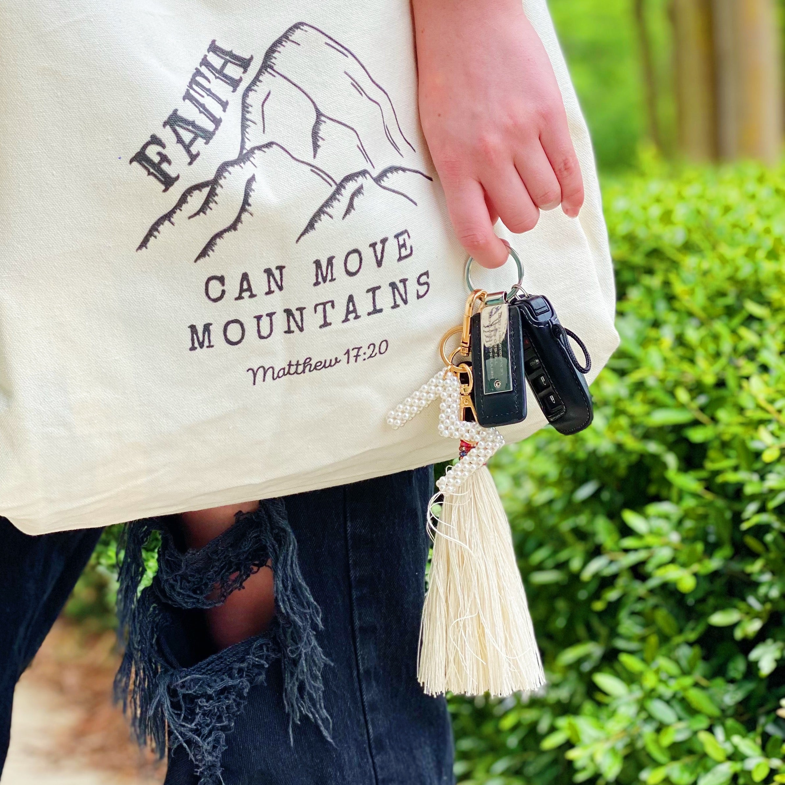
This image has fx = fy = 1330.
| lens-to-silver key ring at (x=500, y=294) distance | 684 millimeters |
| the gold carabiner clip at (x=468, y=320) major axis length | 35 millimeters |
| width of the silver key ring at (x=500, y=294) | 30 millimeters |
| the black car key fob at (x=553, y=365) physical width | 34 millimeters |
